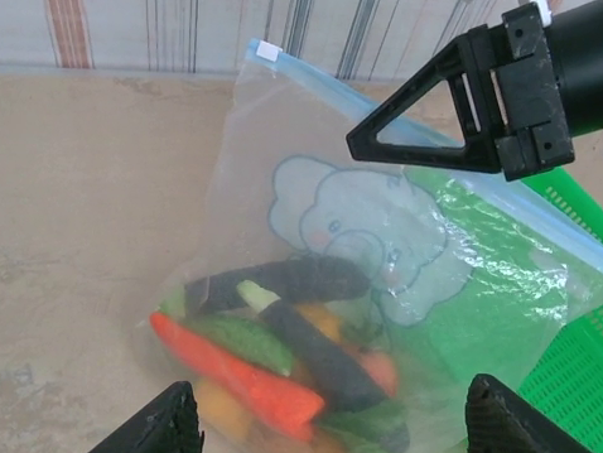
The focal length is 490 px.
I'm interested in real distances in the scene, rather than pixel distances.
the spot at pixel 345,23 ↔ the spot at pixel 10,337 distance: 511 mm
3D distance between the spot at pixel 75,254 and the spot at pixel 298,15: 385 mm
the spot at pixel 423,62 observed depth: 712 mm
